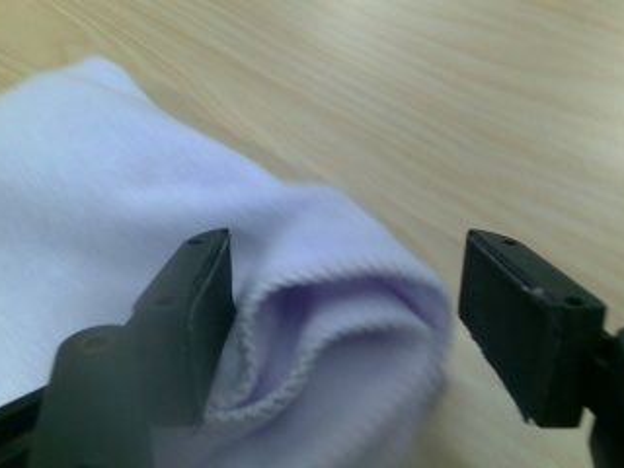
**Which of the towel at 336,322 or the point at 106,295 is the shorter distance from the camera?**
towel at 336,322

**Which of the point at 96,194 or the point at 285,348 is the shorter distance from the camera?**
point at 285,348

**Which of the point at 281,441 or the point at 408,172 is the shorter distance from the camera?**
point at 281,441

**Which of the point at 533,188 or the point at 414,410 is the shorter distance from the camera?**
point at 414,410

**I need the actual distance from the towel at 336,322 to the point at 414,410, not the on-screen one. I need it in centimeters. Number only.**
3.6

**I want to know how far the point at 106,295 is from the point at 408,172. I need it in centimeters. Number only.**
11.4

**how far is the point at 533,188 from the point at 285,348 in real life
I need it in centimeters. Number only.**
11.4

